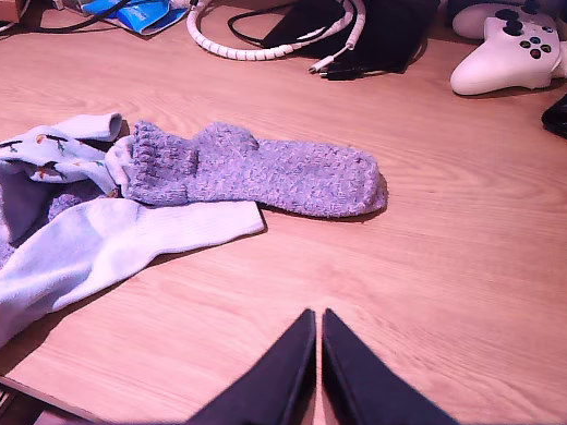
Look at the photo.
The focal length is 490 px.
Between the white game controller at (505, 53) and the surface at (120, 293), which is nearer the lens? the surface at (120, 293)
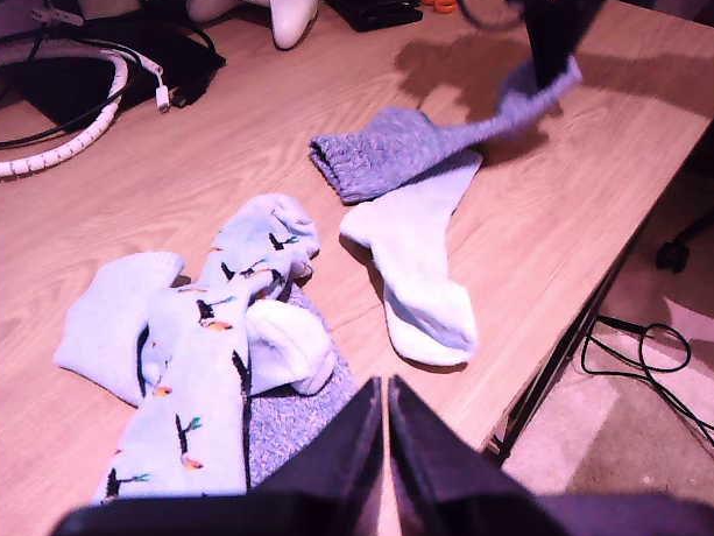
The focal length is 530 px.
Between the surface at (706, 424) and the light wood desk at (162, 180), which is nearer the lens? the light wood desk at (162, 180)
